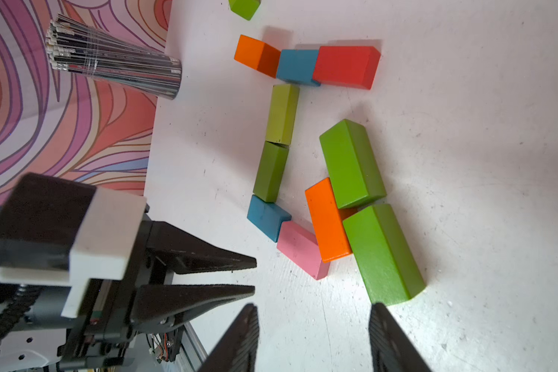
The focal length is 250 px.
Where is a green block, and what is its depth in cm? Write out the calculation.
Pixel: (388, 268)
Opposite edges: (358, 266), (407, 245)
Size in pixels = √((407 - 358)² + (266 - 245)²) = 53 px
Actual size ≈ 3.8 cm
Distance = focal length × actual size / size in pixels = 250 × 3.8 / 53 = 17.9 cm
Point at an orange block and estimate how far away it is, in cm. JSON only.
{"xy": [326, 215], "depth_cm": 20.5}
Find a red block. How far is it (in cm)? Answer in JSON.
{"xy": [346, 65], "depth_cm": 21.7}
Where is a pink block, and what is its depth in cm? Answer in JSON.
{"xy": [296, 240], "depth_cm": 24.4}
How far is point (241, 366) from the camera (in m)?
0.076
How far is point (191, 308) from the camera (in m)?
0.193
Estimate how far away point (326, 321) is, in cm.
23.4
